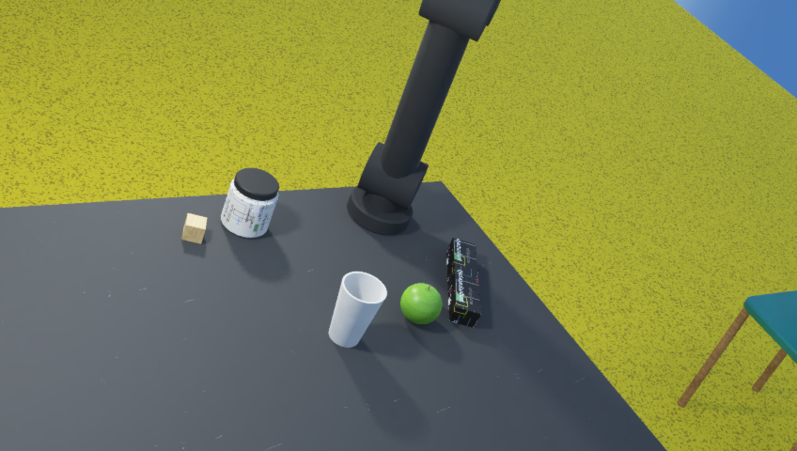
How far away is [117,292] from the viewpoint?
1.646 meters

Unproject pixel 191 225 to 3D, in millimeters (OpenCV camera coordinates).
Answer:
(-344, 1, 1781)

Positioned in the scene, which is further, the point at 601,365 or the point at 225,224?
the point at 601,365

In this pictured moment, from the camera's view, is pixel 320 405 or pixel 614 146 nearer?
pixel 320 405

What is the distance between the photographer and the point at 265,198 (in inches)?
71.42

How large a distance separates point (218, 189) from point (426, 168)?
173.2 cm

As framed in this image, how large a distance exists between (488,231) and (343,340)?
7.422ft

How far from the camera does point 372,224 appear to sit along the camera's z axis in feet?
6.522

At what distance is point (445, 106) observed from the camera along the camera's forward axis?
459.9 cm

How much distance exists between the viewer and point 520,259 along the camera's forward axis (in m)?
3.855

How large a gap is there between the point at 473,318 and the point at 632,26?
4.668 m

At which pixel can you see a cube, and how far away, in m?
[194, 228], 1.784 m

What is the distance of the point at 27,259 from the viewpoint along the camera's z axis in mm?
1635

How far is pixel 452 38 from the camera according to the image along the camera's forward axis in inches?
67.31

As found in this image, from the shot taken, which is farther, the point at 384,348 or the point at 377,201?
the point at 377,201

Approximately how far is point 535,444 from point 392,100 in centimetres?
293.1

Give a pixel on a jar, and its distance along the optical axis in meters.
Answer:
(250, 203), 1.809 meters

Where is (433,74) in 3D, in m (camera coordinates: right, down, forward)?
(0.058, -0.249, 1.767)

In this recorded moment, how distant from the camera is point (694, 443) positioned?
3368mm
